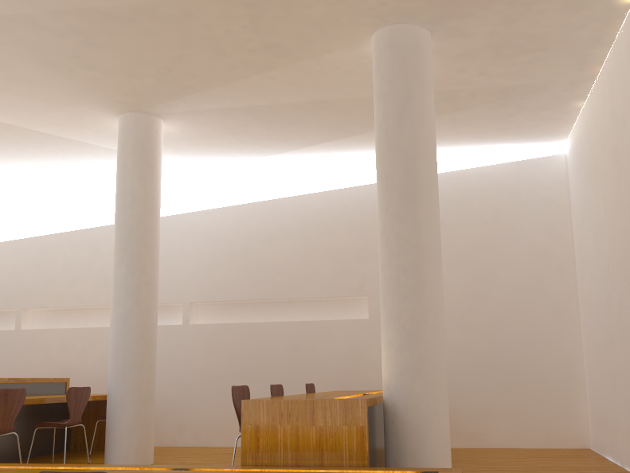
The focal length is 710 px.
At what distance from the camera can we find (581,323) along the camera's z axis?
24.1 ft

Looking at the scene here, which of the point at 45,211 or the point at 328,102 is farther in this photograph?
the point at 45,211

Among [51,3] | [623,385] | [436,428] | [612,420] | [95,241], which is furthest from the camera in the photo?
[95,241]

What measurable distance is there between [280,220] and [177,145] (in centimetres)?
148

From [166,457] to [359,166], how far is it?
3855 millimetres

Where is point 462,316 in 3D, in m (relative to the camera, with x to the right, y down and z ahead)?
(1.60, 0.87, 7.63)

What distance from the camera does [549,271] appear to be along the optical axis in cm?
754

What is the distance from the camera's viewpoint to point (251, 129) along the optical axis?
23.6 feet

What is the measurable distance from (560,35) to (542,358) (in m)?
3.60

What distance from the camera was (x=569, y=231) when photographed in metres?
7.58

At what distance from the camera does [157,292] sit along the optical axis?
6632 mm

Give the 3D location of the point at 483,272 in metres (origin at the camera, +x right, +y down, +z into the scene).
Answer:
(1.84, 0.39, 7.68)

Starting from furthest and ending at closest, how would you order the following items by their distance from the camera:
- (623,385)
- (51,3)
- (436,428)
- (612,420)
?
1. (612,420)
2. (623,385)
3. (51,3)
4. (436,428)

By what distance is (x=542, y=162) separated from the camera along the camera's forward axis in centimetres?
778

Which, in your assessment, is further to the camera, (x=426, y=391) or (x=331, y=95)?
(x=331, y=95)

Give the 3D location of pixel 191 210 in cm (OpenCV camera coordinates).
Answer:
(-151, -32, 867)

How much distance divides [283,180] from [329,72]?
2.83m

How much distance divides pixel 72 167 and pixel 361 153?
11.4 ft

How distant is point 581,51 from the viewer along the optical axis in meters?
5.38

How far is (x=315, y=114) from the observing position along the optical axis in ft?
22.2

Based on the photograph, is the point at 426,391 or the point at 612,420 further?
the point at 612,420

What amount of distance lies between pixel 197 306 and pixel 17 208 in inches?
111

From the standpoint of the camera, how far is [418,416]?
174 inches
